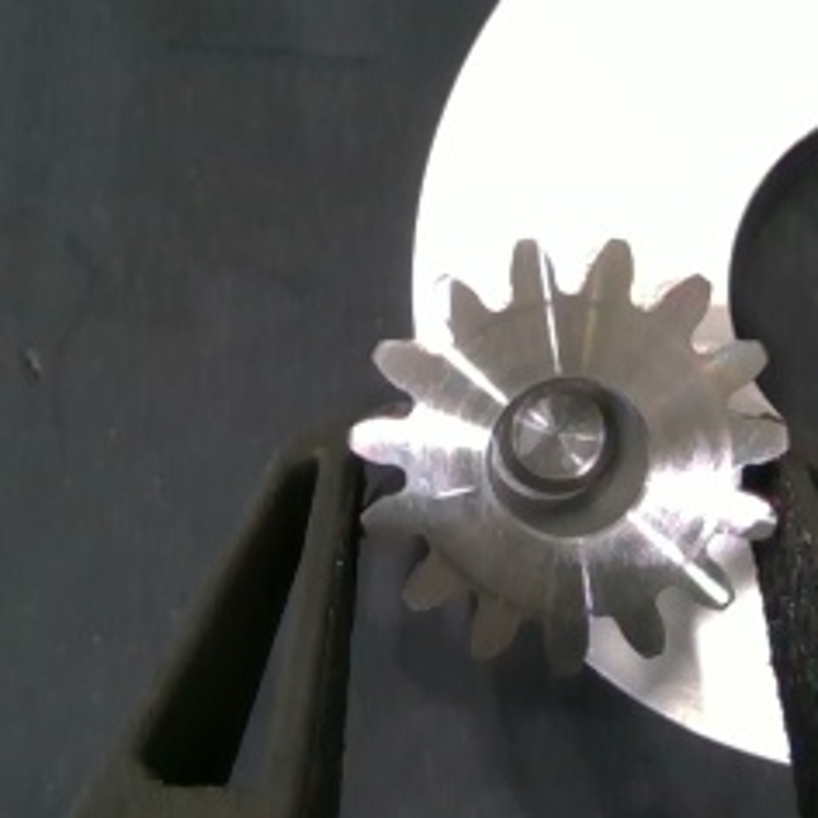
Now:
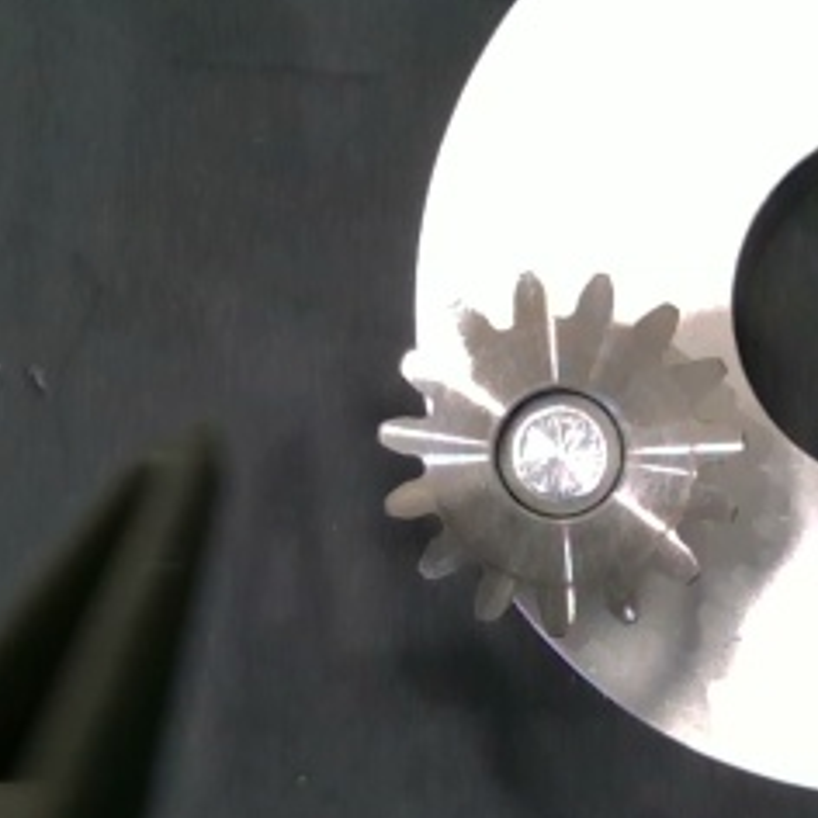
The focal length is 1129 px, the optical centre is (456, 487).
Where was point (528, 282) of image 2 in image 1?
[527, 253]
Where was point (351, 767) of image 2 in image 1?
[348, 750]
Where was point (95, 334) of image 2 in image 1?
[91, 317]
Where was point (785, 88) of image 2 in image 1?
[780, 70]
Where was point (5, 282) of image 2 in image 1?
[1, 265]
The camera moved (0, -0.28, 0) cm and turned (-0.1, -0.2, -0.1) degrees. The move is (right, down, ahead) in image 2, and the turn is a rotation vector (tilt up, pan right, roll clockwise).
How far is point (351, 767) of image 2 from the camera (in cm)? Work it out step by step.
In image 1: (348, 750)
Lens distortion: small
With the camera's turn undone = (348, 750) rotated by (0.1, 0.2, 0.1) degrees = (352, 748)
Shift in y = 748 − 767 = -19 px
Pixels from centre = 748 − 487 = 261 px
Depth = (focal length × move down − pixels from centre × move ahead) ÷ shift = (1129 × (-0.28) − 261 × 0) ÷ (-19) = (-316.12 − 0) ÷ (-19) = -316.12 ÷ (-19) = 16.6 cm
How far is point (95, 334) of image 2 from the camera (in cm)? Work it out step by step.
In image 1: (91, 317)
Lens distortion: small
With the camera's turn undone = (91, 317) rotated by (0.1, 0.2, 0.1) degrees = (96, 315)
Shift in y = 315 − 334 = -19 px
Pixels from centre = 315 − 487 = -172 px
Depth = (focal length × move down − pixels from centre × move ahead) ÷ shift = (1129 × (-0.28) − (-172) × 0) ÷ (-19) = (-316.12 − 0) ÷ (-19) = -316.12 ÷ (-19) = 16.6 cm
